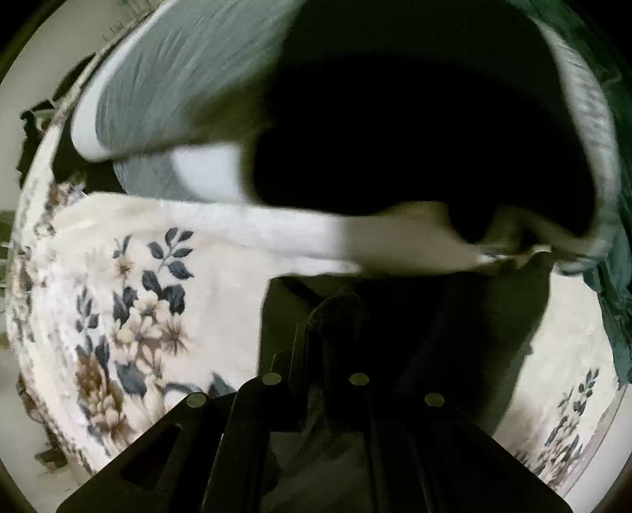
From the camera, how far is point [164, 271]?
approx. 0.24 m
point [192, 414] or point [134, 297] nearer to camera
point [192, 414]
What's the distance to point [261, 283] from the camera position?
approx. 0.23 m
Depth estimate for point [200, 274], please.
approx. 0.23 m
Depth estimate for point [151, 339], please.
approx. 0.23 m
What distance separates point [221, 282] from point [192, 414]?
approx. 0.18 m
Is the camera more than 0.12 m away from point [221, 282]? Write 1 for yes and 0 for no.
1
